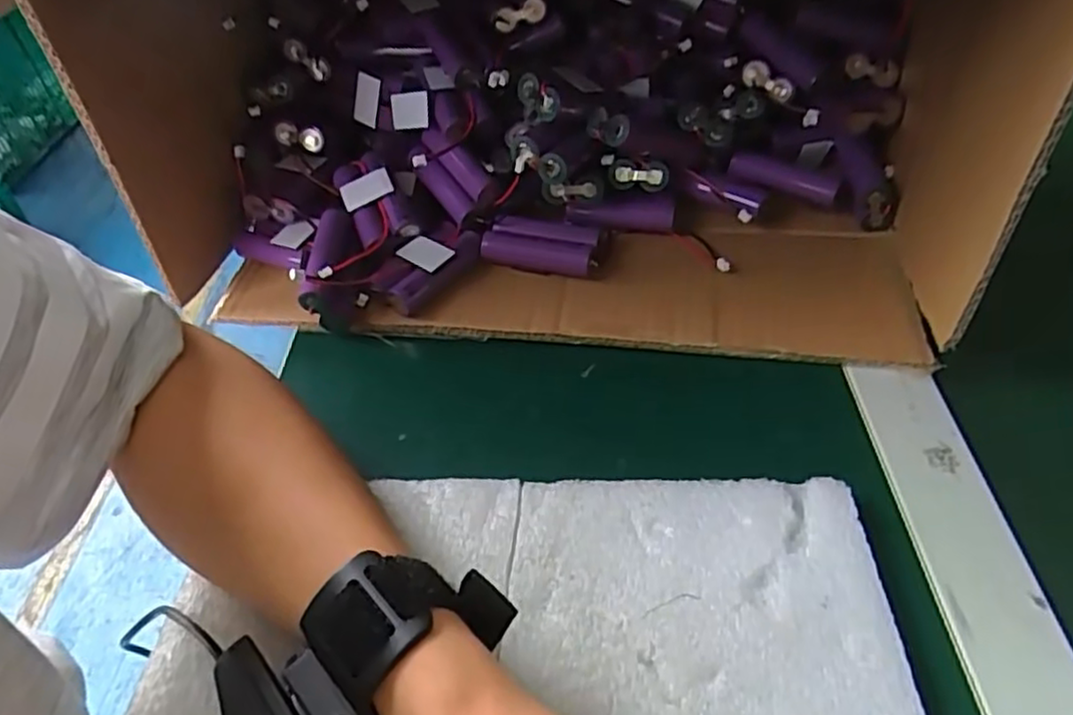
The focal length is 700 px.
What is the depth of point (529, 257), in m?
0.41
